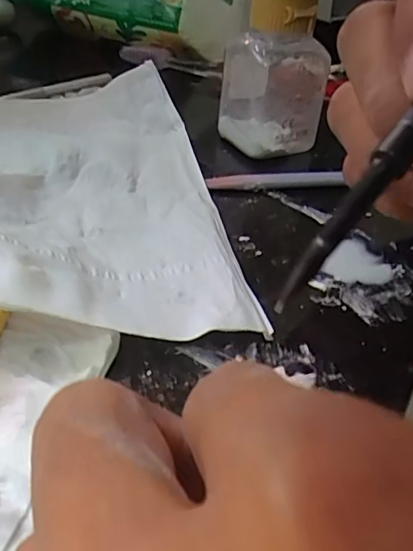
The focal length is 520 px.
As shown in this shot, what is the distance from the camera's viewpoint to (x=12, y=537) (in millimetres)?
101

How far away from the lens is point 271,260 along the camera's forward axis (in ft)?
0.64

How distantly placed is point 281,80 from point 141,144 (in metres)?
0.07

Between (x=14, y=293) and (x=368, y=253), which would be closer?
(x=14, y=293)

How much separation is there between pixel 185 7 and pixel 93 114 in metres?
0.12

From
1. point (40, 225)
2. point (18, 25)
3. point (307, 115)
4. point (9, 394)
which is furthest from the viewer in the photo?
point (18, 25)

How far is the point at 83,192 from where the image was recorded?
221mm

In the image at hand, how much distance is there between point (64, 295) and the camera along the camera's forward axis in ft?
0.49

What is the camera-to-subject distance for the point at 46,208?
207mm

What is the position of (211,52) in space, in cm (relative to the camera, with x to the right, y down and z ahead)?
(0.3, -15.9, 38.0)

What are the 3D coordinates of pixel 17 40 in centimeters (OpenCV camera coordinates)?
(-16.7, -20.6, 46.0)

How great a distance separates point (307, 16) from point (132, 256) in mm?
135

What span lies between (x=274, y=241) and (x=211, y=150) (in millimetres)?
222

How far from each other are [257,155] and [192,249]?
0.09 m

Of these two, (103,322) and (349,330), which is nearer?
(103,322)

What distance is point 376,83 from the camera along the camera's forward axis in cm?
13.6

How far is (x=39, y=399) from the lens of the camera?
130 mm

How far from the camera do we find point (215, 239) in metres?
0.19

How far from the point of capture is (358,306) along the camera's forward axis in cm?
17.7

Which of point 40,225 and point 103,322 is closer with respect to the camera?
point 103,322

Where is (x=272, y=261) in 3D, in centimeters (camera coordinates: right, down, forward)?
(2.4, -0.5, 19.5)

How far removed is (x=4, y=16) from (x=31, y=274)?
15.43 inches

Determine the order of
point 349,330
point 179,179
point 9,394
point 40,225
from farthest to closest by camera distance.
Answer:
point 179,179, point 40,225, point 349,330, point 9,394
